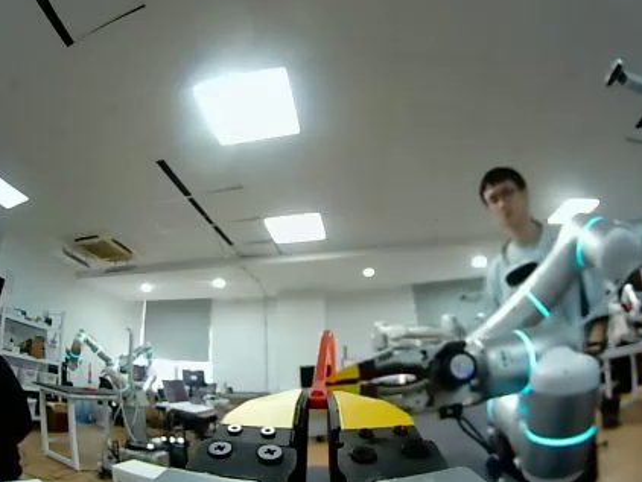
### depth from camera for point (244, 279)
The z-distance from the camera to point (244, 279) is 4.71 m.

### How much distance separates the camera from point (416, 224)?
By my estimate, point (416, 224) is 3.73 m from the camera.

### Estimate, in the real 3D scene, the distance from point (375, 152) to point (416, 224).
The direct distance between point (375, 152) and point (416, 224) works out to 1.50 m.

